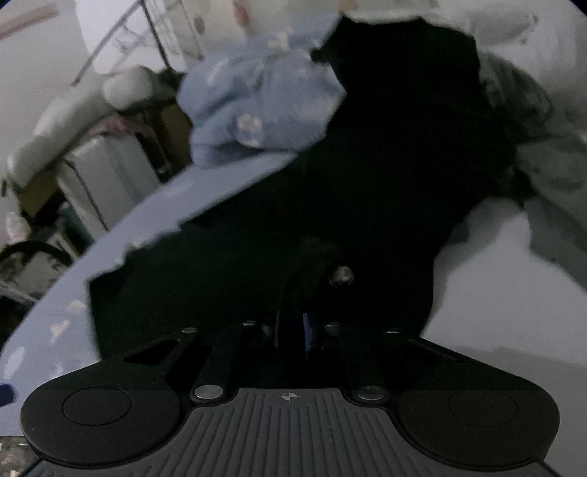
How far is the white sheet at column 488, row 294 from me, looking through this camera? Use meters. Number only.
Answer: 0.151
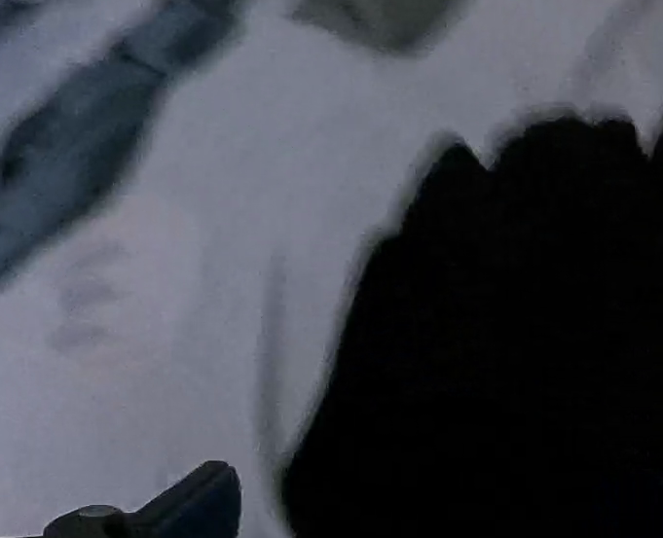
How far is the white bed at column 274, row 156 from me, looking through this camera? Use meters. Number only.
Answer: 0.552
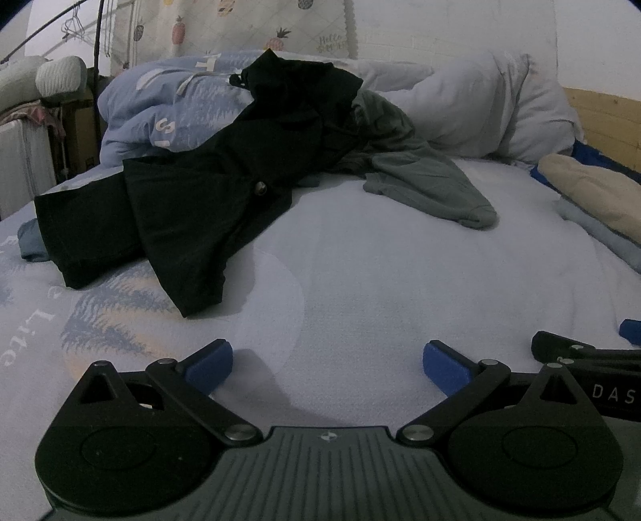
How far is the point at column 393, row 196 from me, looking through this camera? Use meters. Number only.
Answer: 0.350
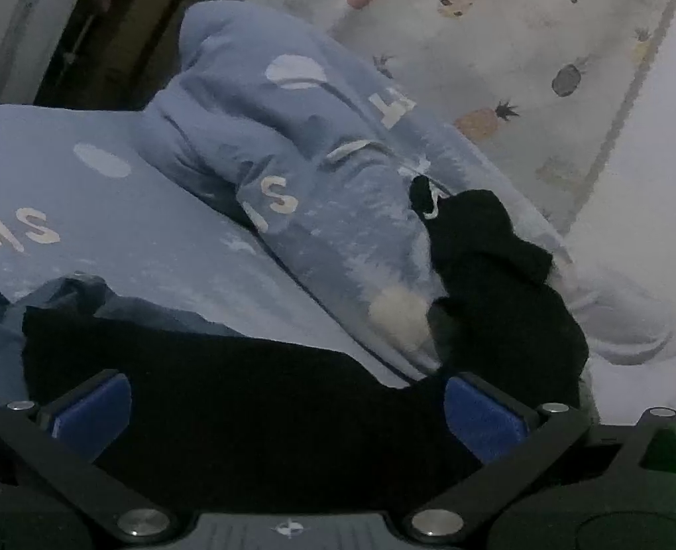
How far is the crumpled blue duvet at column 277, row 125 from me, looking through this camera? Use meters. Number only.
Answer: 0.700
